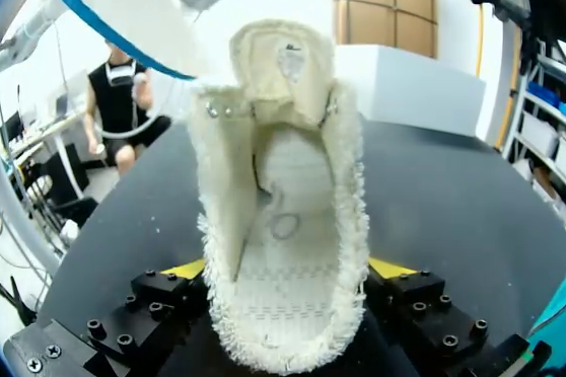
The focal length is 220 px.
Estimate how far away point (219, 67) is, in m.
1.344
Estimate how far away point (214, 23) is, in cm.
113.4
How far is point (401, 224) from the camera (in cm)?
15.8
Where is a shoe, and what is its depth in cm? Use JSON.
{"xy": [280, 250], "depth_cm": 12.3}
